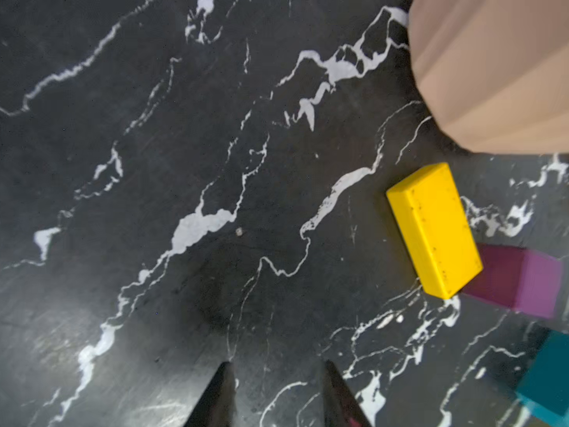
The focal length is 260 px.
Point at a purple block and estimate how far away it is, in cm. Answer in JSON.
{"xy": [519, 281], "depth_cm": 12.9}
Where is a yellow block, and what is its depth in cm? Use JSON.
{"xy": [423, 198], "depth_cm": 12.6}
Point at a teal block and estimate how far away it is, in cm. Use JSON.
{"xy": [563, 390], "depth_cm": 15.8}
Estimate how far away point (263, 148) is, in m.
0.116
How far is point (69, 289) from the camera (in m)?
0.097
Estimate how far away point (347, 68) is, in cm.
12.6
